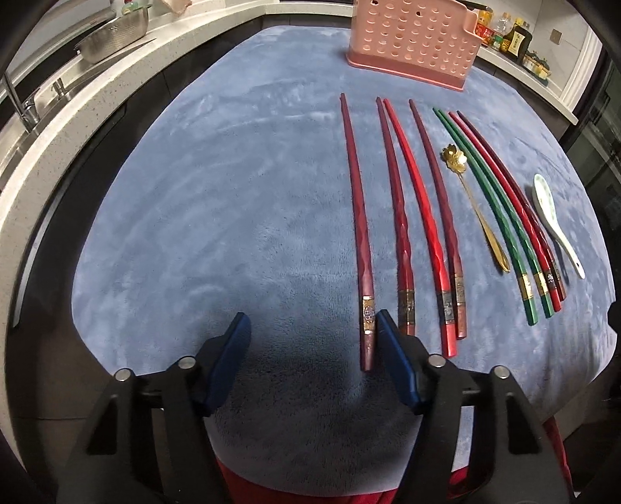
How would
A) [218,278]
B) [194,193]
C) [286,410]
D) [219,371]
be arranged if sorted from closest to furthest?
1. [219,371]
2. [286,410]
3. [218,278]
4. [194,193]

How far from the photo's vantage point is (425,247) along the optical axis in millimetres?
139

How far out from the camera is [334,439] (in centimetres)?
9.5

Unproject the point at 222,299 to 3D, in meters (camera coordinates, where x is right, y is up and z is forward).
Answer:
(-0.049, -0.026, 0.124)

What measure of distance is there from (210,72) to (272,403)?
382mm

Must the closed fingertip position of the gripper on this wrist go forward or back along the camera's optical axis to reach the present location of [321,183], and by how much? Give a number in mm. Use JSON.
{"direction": "forward", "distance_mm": 25}

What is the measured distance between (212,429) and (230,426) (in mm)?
11

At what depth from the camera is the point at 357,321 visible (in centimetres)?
12.1

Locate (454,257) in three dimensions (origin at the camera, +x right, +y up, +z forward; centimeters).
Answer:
(9.1, -0.4, 13.3)

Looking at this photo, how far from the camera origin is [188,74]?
30.0 centimetres

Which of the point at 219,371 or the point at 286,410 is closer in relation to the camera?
the point at 219,371

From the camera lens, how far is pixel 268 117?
0.188 metres

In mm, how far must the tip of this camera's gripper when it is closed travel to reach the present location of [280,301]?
19

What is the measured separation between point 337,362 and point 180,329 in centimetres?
8.9

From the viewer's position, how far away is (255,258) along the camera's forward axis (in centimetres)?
13.4

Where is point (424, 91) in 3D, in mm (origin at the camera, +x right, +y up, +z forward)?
(146, 208, 232)

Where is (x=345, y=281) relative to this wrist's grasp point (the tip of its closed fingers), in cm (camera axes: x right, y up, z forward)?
(1.9, 1.9, -0.1)

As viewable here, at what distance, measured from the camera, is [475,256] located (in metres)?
0.137

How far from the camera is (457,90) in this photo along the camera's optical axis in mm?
249

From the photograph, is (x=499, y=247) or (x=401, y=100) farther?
(x=401, y=100)

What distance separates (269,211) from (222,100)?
6.43 inches

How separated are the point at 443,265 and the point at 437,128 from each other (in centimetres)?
15.6

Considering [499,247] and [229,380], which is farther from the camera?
[499,247]

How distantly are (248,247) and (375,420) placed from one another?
121mm

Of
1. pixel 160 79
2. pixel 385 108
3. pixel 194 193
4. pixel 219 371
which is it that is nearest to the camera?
pixel 219 371

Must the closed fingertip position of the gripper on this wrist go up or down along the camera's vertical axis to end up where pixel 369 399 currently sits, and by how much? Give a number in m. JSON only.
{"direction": "down", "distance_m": 0.042}

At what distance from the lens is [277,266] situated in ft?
0.433
